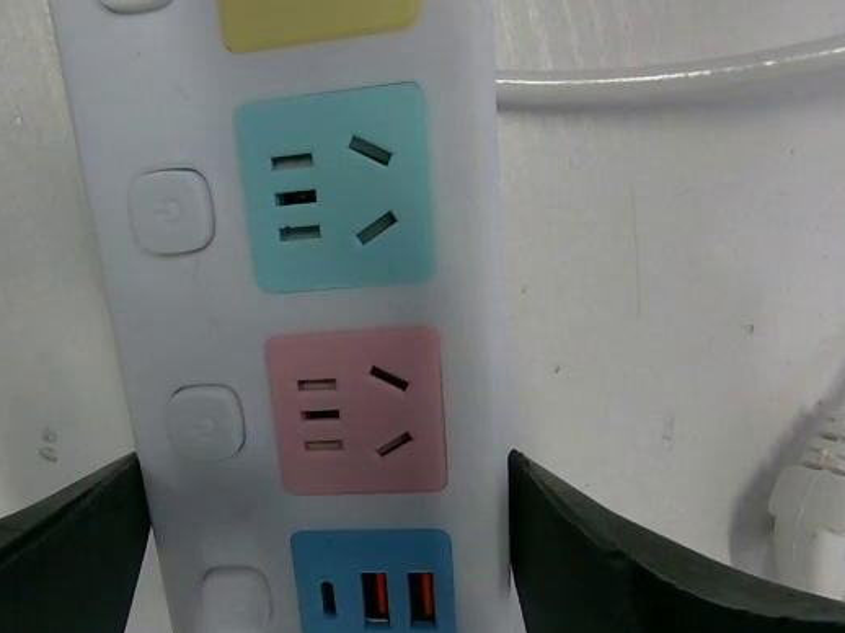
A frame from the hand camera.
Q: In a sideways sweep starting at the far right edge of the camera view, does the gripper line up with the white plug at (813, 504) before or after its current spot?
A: before
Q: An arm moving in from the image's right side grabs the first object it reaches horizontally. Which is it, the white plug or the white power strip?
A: the white plug
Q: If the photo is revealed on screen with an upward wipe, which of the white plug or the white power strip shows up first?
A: the white plug
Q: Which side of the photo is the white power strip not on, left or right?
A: right
